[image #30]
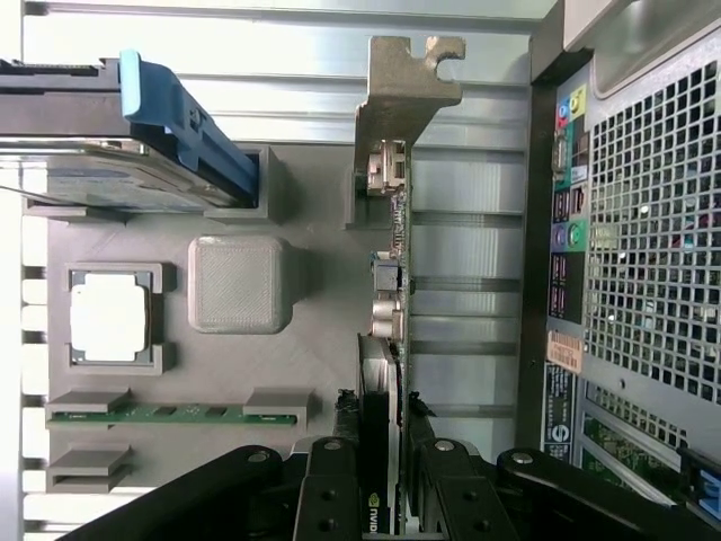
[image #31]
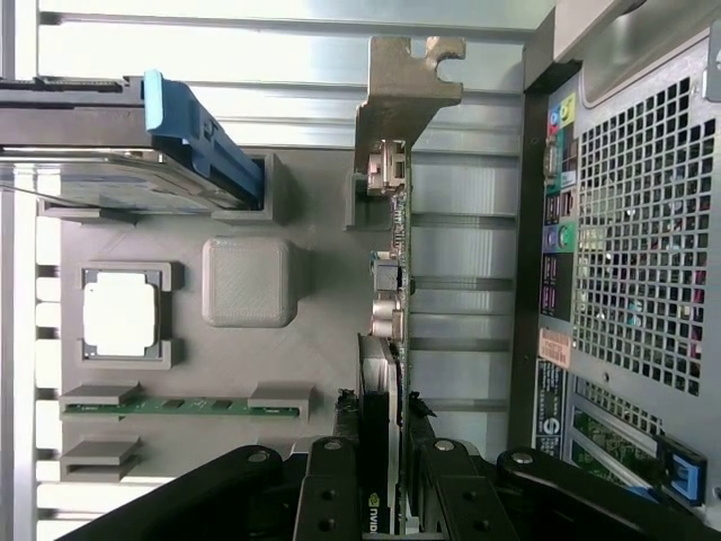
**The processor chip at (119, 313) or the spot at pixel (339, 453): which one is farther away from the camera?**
The processor chip at (119, 313)

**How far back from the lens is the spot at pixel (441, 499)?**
8.0 centimetres

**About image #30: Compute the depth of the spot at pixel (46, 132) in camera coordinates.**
11.5 centimetres

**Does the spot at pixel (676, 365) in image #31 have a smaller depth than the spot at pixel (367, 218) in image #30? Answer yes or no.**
Yes

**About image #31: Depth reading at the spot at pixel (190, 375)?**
28.1 centimetres

